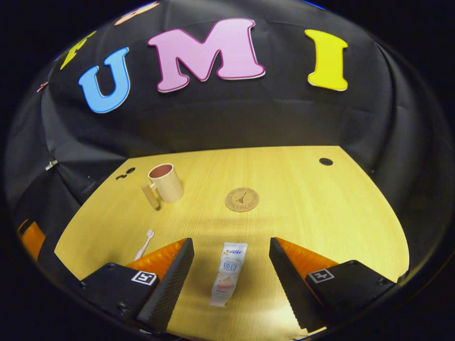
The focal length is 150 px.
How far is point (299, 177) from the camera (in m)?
0.44
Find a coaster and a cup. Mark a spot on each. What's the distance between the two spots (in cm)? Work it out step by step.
Coaster: at (241, 199), depth ≈ 39.3 cm
Cup: at (166, 183), depth ≈ 37.9 cm
Gap across the image ≈ 20.6 cm
Depth gap = 39.3 − 37.9 = 1.4 cm
Total distance = √(gap across the image² + depth gap²) = √(20.6² + 1.4²) = 20.6 cm
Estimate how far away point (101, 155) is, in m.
0.64
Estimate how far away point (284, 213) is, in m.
0.33
